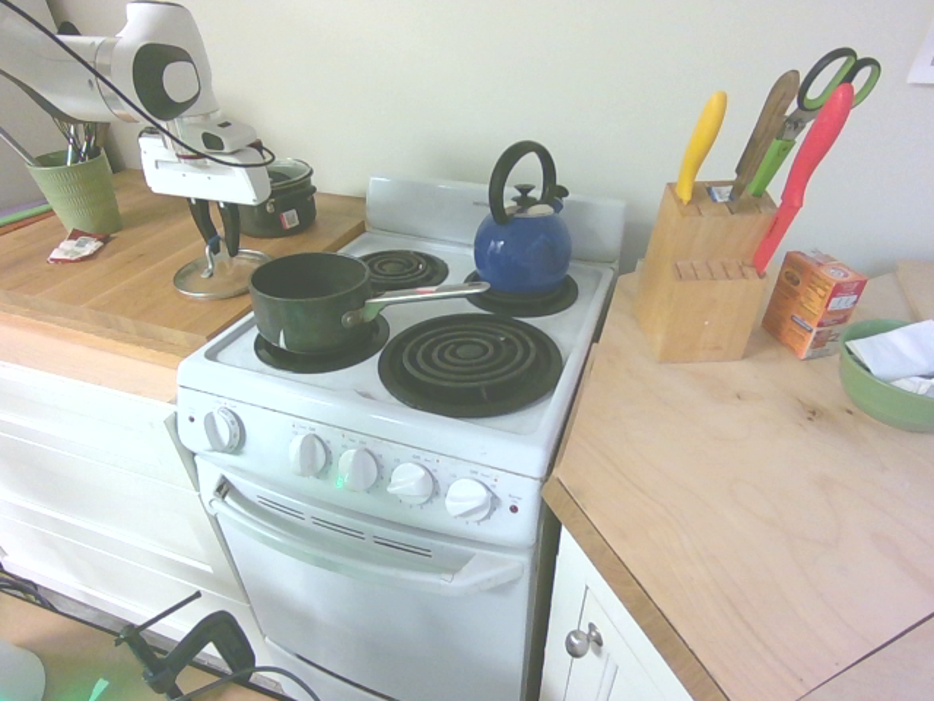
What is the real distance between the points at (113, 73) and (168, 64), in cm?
6.0
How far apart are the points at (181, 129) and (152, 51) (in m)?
0.12
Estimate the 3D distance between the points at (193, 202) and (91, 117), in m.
0.18
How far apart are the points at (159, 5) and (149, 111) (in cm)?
13.9
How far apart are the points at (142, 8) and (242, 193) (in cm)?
23.9
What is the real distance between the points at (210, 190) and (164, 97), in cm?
17.4
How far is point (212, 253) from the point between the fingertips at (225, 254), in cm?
1.9
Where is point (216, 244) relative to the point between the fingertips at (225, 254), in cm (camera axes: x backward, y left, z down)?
0.3, 1.3, -1.6
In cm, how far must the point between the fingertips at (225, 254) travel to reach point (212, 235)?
3.5
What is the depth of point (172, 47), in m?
0.68
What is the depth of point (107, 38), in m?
0.65
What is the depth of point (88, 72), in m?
0.65
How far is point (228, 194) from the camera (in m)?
0.82
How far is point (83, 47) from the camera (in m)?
0.65
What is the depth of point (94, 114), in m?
0.68
